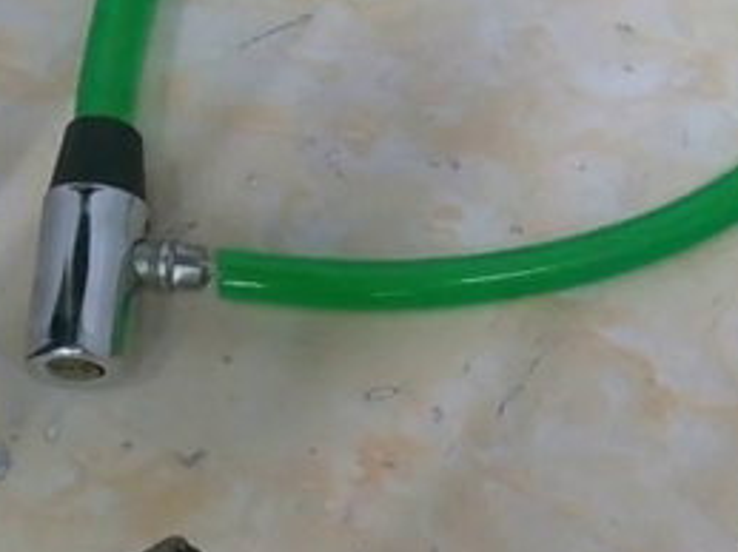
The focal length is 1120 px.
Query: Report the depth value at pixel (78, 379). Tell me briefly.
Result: 242 millimetres or so.
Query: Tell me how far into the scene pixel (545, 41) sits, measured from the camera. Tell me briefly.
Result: Around 277 millimetres.
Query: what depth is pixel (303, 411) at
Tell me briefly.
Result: Depth: 246 millimetres.
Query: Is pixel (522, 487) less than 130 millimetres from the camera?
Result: no
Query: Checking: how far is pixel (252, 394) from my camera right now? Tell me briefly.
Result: That's 249 millimetres.
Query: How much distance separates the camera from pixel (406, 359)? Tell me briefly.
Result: About 249 millimetres.
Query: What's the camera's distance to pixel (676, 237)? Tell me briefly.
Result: Somewhere near 246 millimetres.
